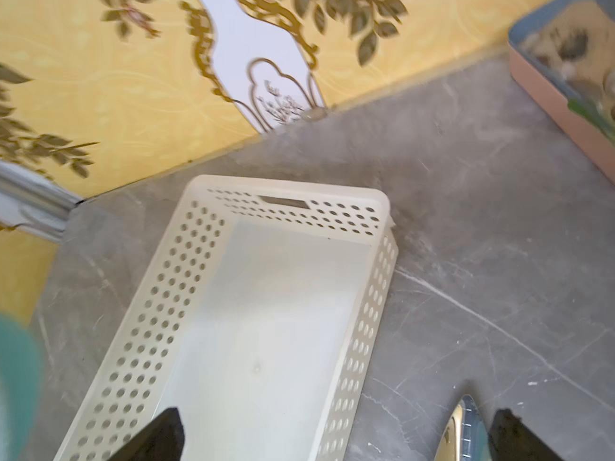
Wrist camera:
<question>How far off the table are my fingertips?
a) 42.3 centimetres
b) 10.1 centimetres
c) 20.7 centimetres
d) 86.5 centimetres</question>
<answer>c)</answer>
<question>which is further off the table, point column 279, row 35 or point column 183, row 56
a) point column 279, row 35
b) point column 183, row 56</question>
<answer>b)</answer>
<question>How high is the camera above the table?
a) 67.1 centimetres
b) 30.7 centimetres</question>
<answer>b)</answer>
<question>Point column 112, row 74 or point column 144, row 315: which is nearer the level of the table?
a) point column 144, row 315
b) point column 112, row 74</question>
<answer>a)</answer>
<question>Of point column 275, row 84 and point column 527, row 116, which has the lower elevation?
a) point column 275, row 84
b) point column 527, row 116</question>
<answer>b)</answer>
